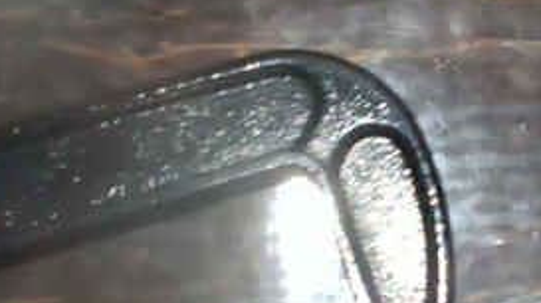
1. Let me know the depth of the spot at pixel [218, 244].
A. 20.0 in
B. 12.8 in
B
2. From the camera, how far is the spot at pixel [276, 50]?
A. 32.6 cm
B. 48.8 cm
A
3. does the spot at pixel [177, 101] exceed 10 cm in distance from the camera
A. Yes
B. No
A
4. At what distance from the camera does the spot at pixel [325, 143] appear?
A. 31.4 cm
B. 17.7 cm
A
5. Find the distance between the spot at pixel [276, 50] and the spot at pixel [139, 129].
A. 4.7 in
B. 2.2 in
B
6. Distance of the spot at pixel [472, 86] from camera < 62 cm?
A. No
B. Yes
B
